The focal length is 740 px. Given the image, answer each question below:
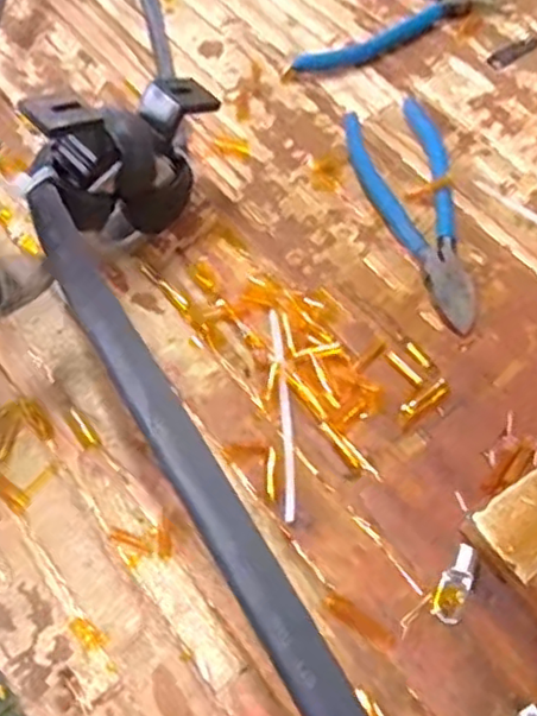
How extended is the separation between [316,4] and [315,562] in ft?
1.219

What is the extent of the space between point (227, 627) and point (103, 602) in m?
0.053

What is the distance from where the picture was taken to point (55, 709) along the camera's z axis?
0.913 ft

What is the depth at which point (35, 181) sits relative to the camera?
342 mm

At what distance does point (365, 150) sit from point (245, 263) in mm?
104

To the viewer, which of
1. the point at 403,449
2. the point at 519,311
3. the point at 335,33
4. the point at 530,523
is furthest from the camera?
the point at 335,33

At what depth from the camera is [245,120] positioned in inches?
17.64

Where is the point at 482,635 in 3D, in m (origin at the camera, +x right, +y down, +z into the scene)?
(0.086, 0.112, 0.295)

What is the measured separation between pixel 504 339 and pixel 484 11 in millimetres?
241

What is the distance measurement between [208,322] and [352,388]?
0.081 m

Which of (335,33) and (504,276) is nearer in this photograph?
(504,276)

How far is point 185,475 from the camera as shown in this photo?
0.826ft

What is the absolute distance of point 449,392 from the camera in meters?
0.346

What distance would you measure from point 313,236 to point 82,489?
181 millimetres

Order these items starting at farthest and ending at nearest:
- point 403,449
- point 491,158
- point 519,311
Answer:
point 491,158 > point 519,311 > point 403,449

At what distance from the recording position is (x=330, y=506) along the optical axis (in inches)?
12.84

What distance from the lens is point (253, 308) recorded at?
1.242 ft

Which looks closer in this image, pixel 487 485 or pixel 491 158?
pixel 487 485

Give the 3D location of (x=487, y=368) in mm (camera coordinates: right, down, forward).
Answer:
(104, 6, 359)

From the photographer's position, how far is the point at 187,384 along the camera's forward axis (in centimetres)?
35.6

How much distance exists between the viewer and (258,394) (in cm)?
35.4

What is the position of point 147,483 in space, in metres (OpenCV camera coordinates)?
(-0.055, 0.057, 0.330)

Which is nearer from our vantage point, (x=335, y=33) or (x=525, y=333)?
(x=525, y=333)
